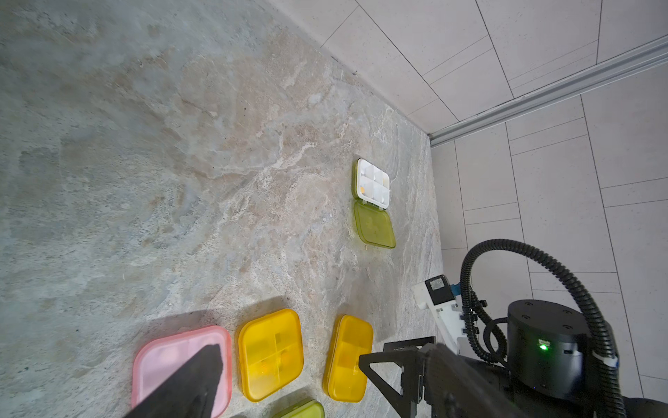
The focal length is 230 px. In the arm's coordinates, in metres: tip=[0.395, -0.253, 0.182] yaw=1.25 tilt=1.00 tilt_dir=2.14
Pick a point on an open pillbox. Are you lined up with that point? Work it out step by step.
Open pillbox: at (372, 182)
Going straight down, the gripper lands at: (196, 314)
Gap right in the picture ≈ 0.255 m
Gap up in the picture ≈ 0.181 m
Picture right, in the arm's axes = (cos(yaw), sin(yaw)) = (cos(1.25), sin(1.25)) = (0.315, 0.949)
Picture up, in the arm's axes = (-sin(yaw), cos(yaw)) = (-0.949, 0.315)
Move = gap right × picture right + gap up × picture up = 0.255 × (0.315, 0.949) + 0.181 × (-0.949, 0.315) = (-0.091, 0.299) m
Goal = tip + move = (0.395, -0.253) + (-0.091, 0.299) = (0.304, 0.046) m
Length of the move = √((-0.091)² + 0.299²) = 0.313 m
Lined up (within 0.02 m)? 0.313 ≥ 0.02, so no
